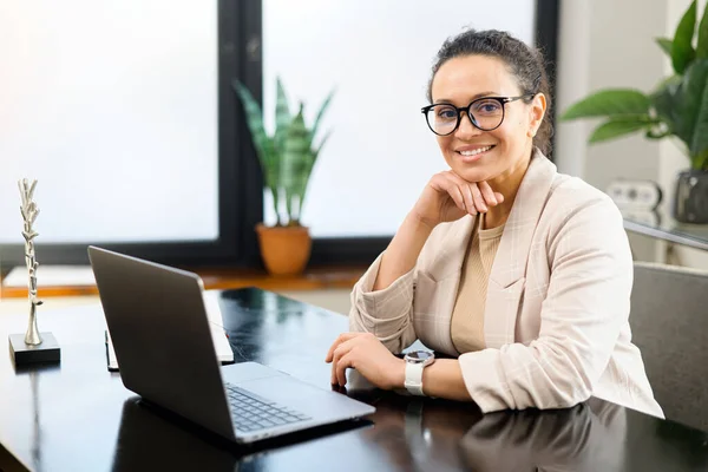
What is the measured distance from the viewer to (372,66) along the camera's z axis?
11.9 feet

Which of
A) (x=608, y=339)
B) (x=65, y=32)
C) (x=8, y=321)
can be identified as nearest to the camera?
(x=608, y=339)

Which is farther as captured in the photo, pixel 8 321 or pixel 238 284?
pixel 238 284

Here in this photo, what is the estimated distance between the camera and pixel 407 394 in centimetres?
147

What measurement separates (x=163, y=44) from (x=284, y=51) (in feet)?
1.46

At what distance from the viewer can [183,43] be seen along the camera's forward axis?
345 centimetres

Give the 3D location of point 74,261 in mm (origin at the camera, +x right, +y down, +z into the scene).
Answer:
(-989, 90, 3424)

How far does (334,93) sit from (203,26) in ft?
1.73

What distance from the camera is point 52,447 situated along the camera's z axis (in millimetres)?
1241

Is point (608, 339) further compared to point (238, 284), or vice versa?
point (238, 284)

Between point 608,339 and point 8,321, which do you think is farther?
point 8,321

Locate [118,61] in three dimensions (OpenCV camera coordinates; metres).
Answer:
(-0.82, -0.61, 3.36)

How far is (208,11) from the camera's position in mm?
3463

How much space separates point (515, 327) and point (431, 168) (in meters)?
2.19

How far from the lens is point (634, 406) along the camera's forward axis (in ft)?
5.22

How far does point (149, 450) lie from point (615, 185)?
2533mm

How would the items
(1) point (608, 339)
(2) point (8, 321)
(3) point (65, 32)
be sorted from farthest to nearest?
1. (3) point (65, 32)
2. (2) point (8, 321)
3. (1) point (608, 339)

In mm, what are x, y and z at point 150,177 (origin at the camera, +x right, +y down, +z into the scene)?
(-729, -209, 3459)

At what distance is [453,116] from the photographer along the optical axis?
1697 mm

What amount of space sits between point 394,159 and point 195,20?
0.90 meters

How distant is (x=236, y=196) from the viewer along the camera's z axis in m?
3.57

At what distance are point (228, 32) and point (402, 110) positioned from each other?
28.3 inches

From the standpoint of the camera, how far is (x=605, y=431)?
4.29 ft
